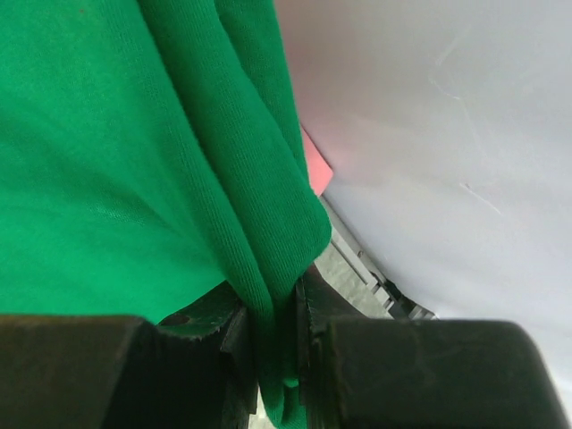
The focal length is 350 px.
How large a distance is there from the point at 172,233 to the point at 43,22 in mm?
83

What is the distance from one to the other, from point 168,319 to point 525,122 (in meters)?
0.14

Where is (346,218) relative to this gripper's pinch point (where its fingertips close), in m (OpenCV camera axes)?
(0.058, -0.013, 0.201)

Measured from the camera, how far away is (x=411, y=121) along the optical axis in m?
0.17

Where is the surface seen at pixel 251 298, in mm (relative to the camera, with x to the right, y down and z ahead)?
(-11, 22, 91)

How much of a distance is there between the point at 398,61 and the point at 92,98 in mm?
120

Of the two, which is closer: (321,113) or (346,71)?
(346,71)

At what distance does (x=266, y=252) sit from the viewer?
0.10m

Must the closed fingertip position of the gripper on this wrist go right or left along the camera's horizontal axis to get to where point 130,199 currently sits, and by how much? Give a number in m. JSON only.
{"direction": "left", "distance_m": 0.058}

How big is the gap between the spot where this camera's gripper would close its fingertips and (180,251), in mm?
45

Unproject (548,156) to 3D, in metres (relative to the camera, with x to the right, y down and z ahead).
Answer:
(0.096, -0.021, 0.131)

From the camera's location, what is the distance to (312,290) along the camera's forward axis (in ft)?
0.31

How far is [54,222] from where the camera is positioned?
5.40 inches

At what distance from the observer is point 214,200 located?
95mm

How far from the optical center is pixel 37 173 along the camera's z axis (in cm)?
12.8

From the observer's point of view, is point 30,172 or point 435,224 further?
point 435,224

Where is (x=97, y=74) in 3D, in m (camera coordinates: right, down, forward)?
(-0.065, -0.046, 0.115)

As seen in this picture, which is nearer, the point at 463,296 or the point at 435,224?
the point at 435,224

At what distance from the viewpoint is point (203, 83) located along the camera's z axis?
95 millimetres

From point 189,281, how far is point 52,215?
0.06m

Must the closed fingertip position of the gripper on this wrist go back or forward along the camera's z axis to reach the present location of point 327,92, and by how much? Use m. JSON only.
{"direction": "forward", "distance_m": 0.055}

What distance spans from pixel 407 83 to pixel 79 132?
5.23 inches

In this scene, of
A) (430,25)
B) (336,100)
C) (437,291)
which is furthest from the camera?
(437,291)

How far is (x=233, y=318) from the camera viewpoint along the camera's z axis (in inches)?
2.99

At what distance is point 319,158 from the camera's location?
0.27m

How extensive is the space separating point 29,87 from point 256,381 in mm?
120

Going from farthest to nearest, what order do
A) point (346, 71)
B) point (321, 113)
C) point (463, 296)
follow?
point (463, 296) > point (321, 113) > point (346, 71)
